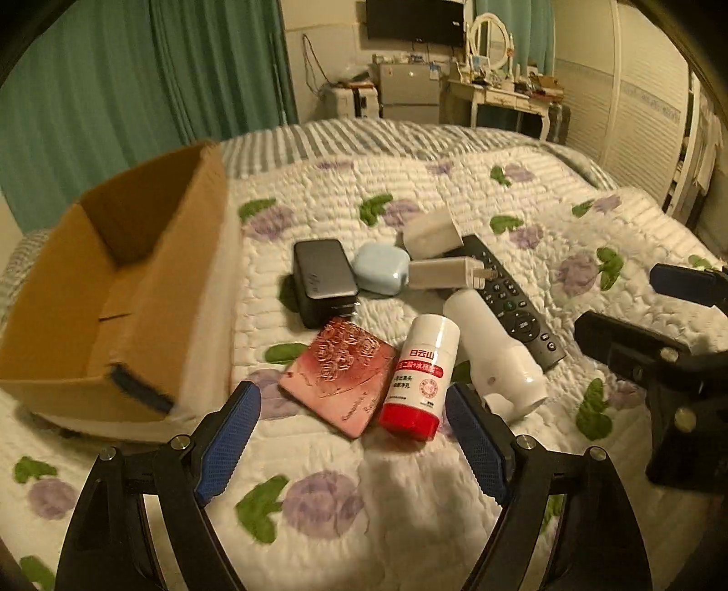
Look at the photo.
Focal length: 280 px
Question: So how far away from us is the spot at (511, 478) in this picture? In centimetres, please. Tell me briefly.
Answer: The depth of the spot at (511, 478) is 6.1 cm.

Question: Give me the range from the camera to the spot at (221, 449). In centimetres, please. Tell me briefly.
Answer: The camera sees the spot at (221, 449) at a depth of 7.7 cm.

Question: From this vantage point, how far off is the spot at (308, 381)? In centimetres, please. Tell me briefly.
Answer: The distance from the camera to the spot at (308, 381) is 18.3 cm.

